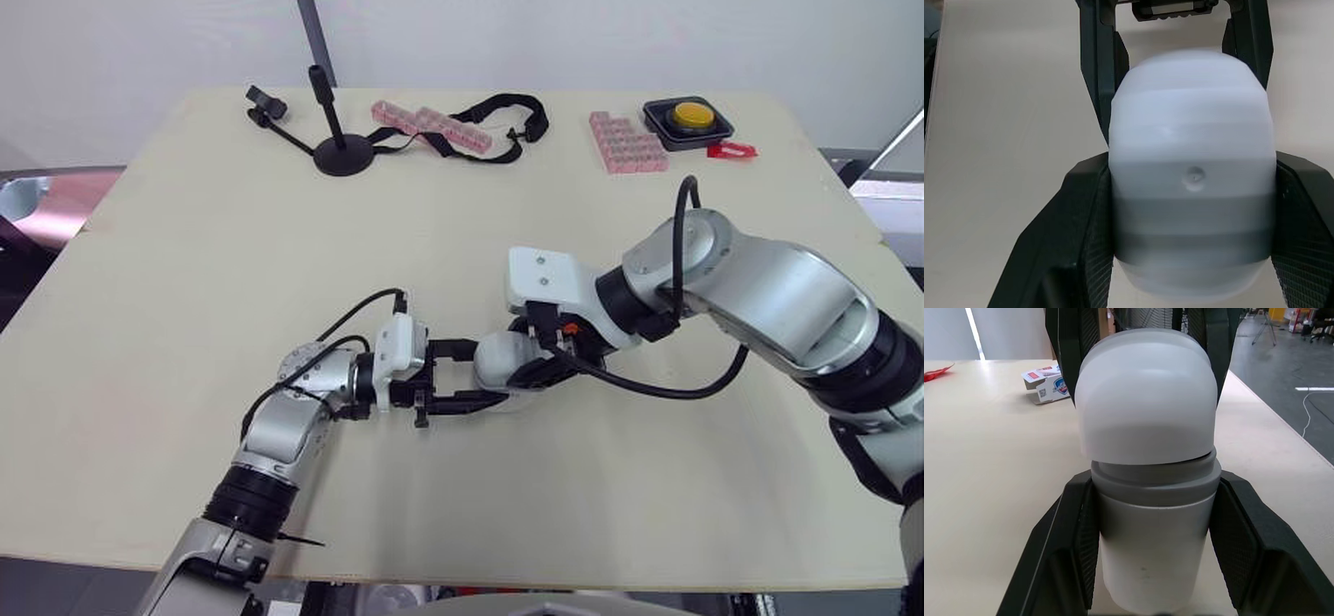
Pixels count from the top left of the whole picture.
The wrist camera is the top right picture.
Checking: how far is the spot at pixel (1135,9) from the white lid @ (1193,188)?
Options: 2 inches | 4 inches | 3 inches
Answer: 4 inches
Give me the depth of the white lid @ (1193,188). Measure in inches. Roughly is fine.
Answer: 3 inches
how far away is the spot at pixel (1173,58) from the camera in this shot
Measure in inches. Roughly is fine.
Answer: 3 inches
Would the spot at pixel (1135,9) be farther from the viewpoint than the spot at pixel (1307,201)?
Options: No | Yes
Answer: Yes
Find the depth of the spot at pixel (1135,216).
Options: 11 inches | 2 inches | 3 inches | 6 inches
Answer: 3 inches
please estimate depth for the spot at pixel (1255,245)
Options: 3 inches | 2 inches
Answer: 3 inches
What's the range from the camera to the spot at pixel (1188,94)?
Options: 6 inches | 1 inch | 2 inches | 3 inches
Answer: 3 inches
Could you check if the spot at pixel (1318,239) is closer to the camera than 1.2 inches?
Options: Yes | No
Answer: No
